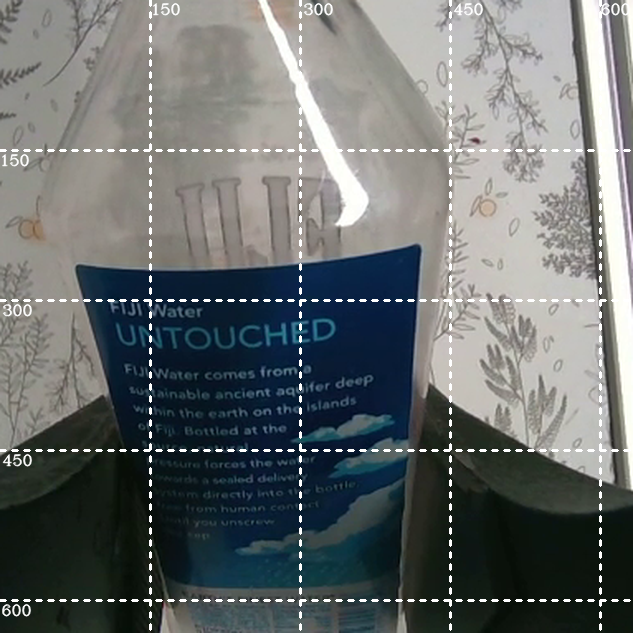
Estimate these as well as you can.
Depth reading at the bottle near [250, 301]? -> 7 cm.
